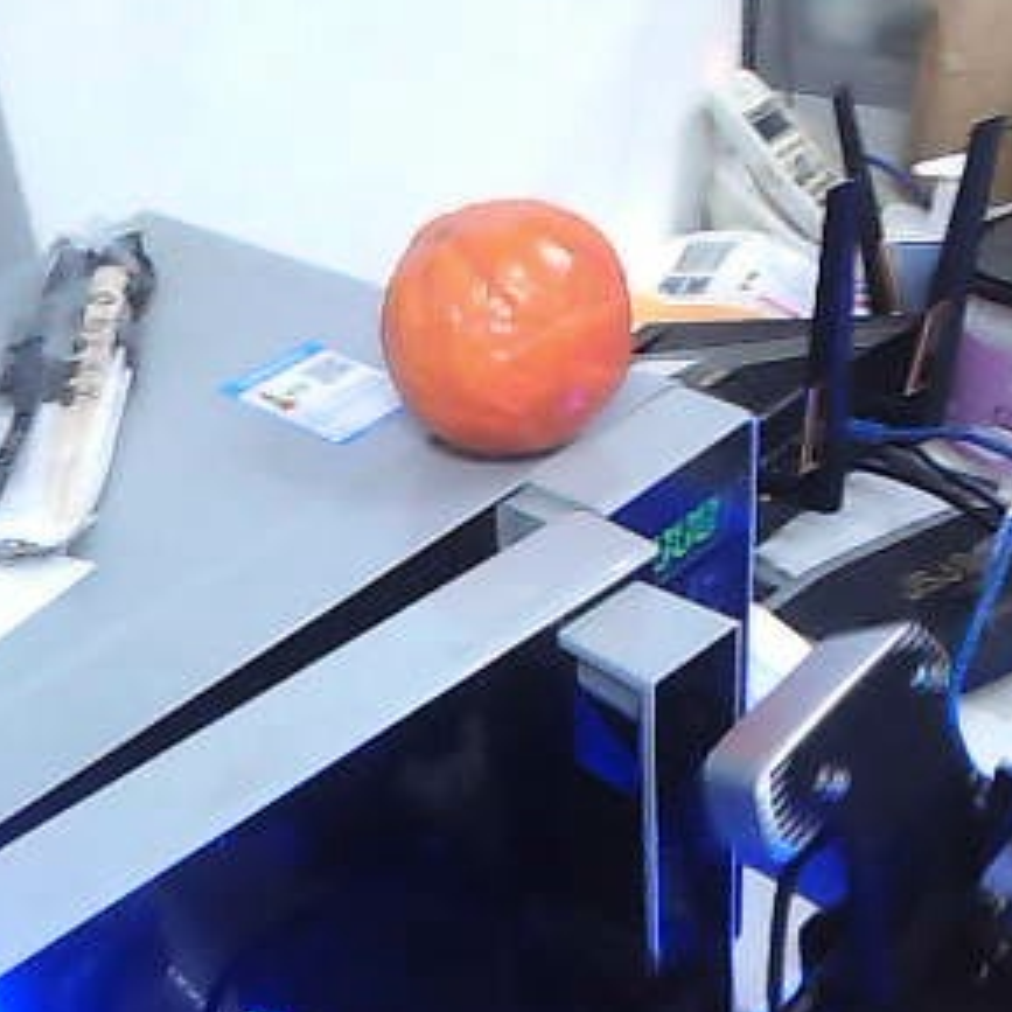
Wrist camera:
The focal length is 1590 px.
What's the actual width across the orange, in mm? 75
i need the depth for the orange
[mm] 450
